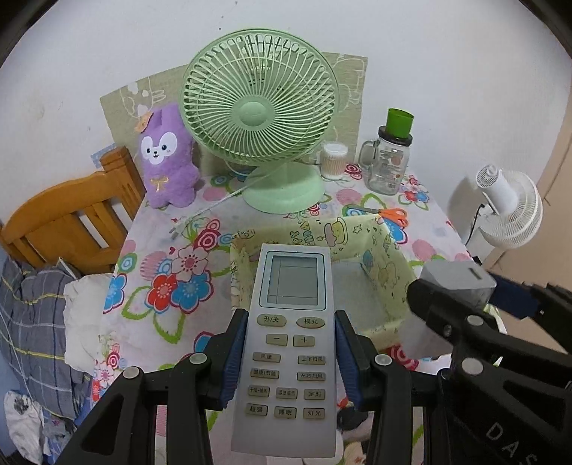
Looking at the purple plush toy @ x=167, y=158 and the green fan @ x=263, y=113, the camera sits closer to the green fan.
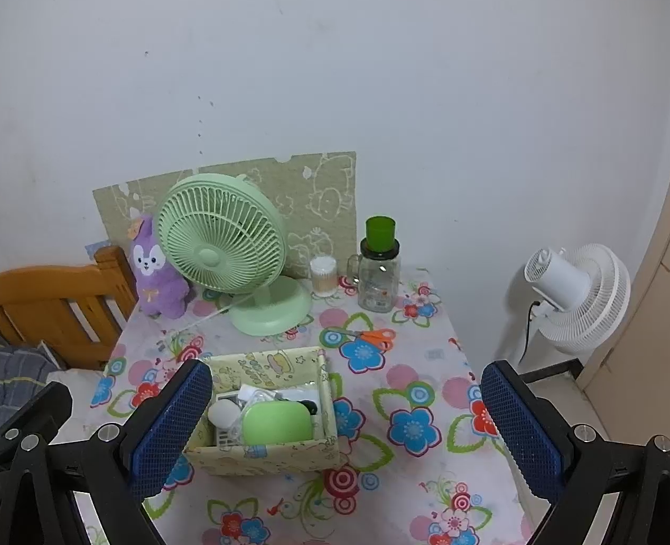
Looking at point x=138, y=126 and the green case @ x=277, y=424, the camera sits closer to the green case @ x=277, y=424.
